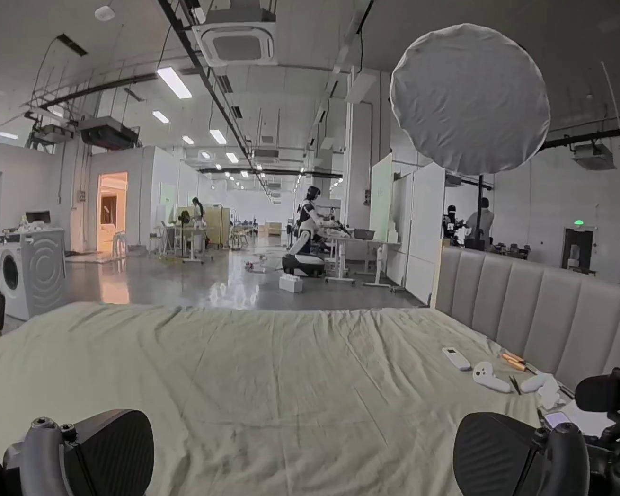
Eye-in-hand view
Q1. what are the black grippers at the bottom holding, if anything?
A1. nothing that can be seen

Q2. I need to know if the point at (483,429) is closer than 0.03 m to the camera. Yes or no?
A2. No

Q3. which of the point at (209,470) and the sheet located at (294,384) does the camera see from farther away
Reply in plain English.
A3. Seen from the camera, of the point at (209,470) and the sheet located at (294,384) the further one is the sheet located at (294,384).

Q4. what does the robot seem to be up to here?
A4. it looks like it's spreading or smoothing a pale green sheet over a bed.

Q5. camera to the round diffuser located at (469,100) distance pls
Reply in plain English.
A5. From the viewpoint of this photo, the round diffuser located at (469,100) is 1.062 m away.

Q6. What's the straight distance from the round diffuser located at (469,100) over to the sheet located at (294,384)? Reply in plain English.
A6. The distance from the round diffuser located at (469,100) to the sheet located at (294,384) is 1.430 m.

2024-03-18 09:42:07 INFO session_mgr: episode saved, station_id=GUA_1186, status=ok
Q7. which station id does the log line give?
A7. the station id in the log is GUA_1186.

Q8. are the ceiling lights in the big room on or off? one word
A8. on

